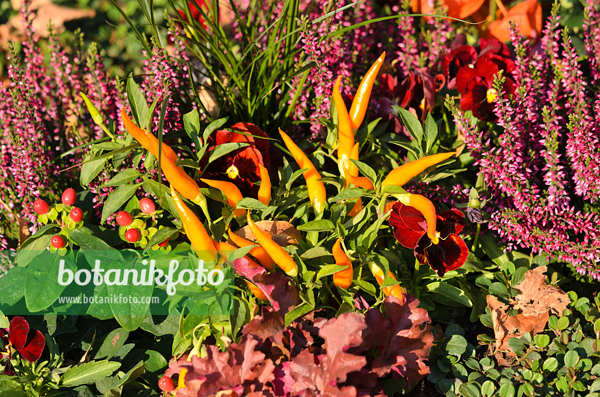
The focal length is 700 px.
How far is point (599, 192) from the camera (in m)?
0.501
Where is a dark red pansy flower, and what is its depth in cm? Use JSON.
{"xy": [423, 244], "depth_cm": 46.7}
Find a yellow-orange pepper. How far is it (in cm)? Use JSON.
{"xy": [308, 175], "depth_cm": 50.6}
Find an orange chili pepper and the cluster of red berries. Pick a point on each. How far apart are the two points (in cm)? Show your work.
Orange chili pepper: pixel (343, 129), depth ≈ 50.3 cm
Cluster of red berries: pixel (72, 214), depth ≈ 50.3 cm
Difference across the image ≈ 20.4 cm
Depth difference = 50.3 - 50.3 = 0.0 cm
Straight-line distance = sqrt(difference across the image^2 + depth difference^2) = sqrt(20.4^2 + 0.0^2) = 20.4 cm
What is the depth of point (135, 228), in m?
0.510
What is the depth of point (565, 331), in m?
0.501
